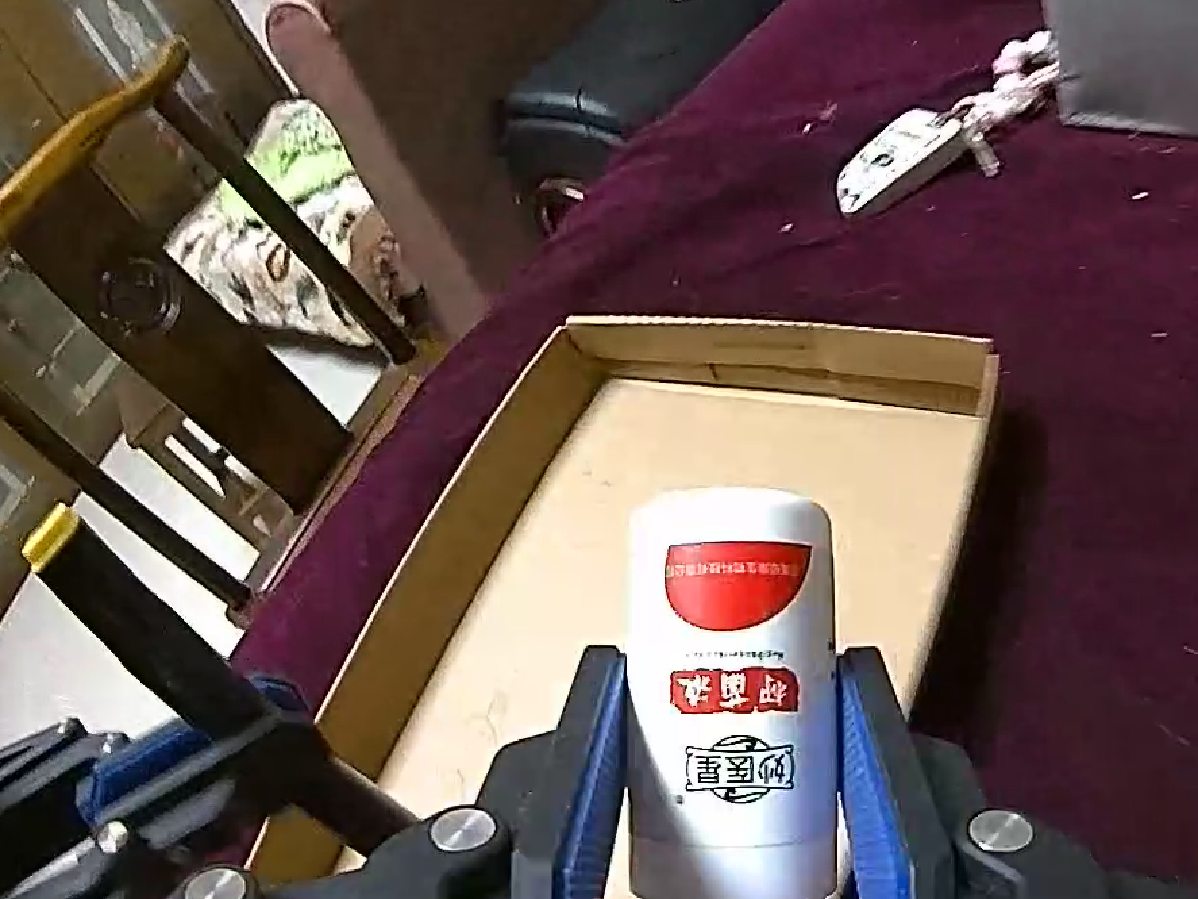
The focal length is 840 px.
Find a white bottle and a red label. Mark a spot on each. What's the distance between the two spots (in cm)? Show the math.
White bottle: pixel (734, 746), depth ~ 9.7 cm
Red label: pixel (725, 588), depth ~ 10.5 cm
Gap across the image ~ 1.9 cm
Depth gap = 10.5 - 9.7 = 0.8 cm
Total distance = sqrt(gap across the image**2 + depth gap**2) = sqrt(1.9**2 + 0.8**2) = 2.1 cm
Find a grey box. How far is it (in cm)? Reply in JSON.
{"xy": [1190, 8], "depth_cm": 29.3}
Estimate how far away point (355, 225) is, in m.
1.48
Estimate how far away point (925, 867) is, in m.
0.07
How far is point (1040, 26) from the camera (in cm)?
45.5
